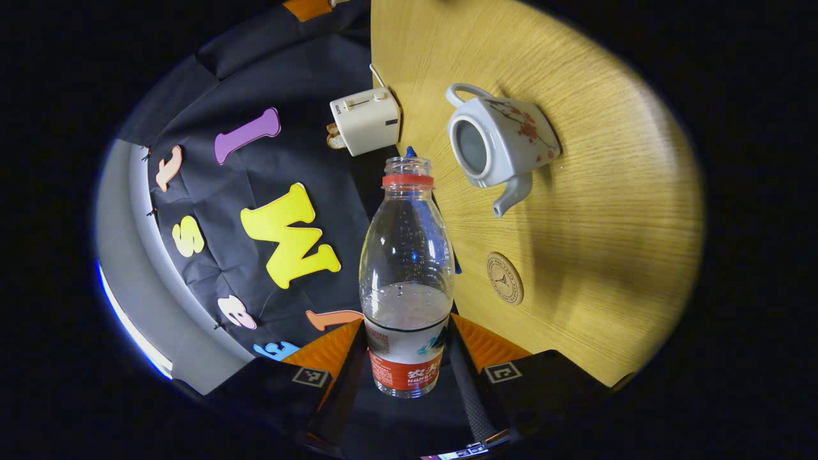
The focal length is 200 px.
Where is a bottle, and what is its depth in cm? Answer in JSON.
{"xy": [407, 264], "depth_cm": 10.1}
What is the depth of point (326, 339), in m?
0.102
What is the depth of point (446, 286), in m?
0.108
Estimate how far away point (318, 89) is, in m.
0.492
